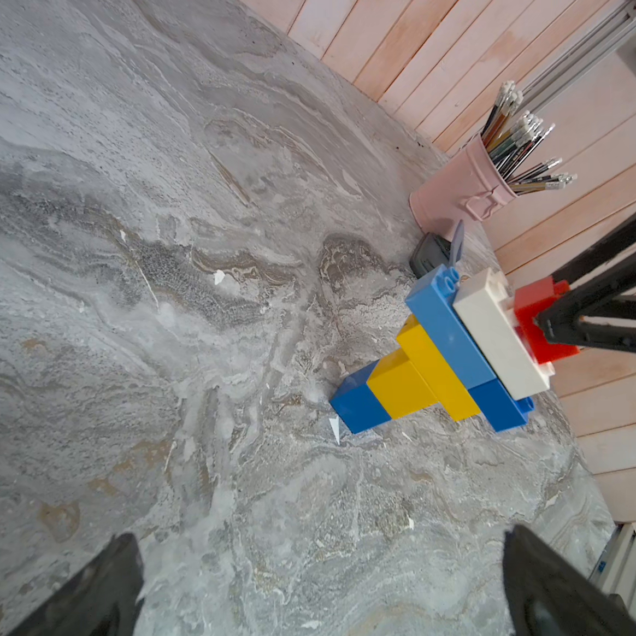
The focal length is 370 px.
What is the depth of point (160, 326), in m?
0.212
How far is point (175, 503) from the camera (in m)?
0.181
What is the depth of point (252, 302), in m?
0.262
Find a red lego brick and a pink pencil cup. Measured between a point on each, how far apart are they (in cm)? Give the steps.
Red lego brick: pixel (537, 294), depth ≈ 18.6 cm
Pink pencil cup: pixel (465, 192), depth ≈ 46.4 cm
Difference in the image plane ≈ 16.6 cm
Depth difference = 46.4 - 18.6 = 27.8 cm
Total distance = √(difference in the image plane² + depth difference²) = √(16.6² + 27.8²) = 32.4 cm
